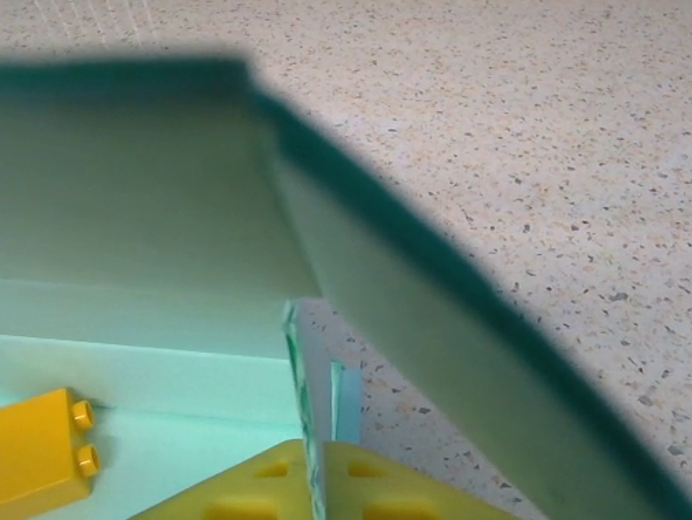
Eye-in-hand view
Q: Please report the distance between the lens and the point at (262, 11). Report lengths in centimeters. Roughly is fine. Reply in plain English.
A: From where the picture was taken, the point at (262, 11) is about 40 cm away.
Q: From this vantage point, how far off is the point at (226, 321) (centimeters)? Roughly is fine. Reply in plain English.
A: The point at (226, 321) sits 13 cm from the camera.
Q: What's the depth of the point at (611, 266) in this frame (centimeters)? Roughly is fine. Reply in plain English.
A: By my estimate, the point at (611, 266) is 22 cm from the camera.
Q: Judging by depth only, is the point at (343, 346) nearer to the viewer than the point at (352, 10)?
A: yes
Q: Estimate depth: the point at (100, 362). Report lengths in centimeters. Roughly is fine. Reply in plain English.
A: Relative to the camera, the point at (100, 362) sits at a depth of 15 cm.
